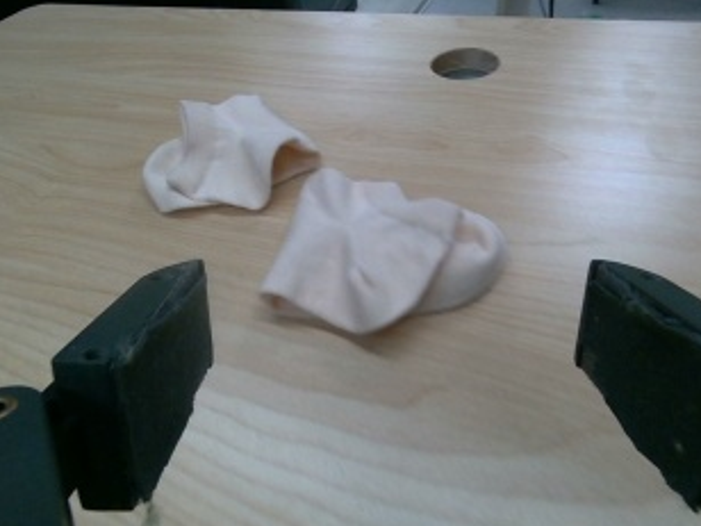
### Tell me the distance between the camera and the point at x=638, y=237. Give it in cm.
22.6 cm.

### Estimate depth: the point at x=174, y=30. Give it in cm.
48.1 cm.

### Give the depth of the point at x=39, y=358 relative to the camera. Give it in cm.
22.5 cm.

